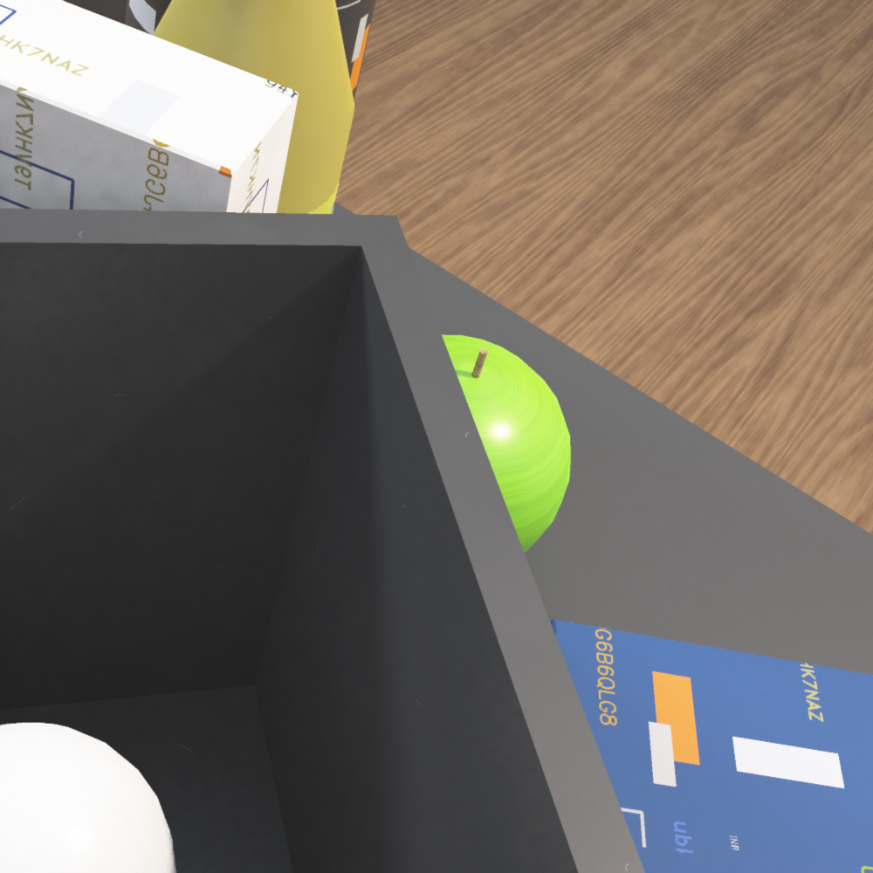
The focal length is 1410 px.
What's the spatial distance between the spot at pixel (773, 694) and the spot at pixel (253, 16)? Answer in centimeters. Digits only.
22.2
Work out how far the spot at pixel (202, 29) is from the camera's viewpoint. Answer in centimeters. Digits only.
35.6
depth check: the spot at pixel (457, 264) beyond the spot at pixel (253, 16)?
Yes.
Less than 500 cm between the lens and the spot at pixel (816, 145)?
Yes.
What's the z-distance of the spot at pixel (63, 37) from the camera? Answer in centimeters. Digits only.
31.2
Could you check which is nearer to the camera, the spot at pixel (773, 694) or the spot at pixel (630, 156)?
spot at pixel (773, 694)
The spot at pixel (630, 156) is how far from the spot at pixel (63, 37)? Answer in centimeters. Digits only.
220.9
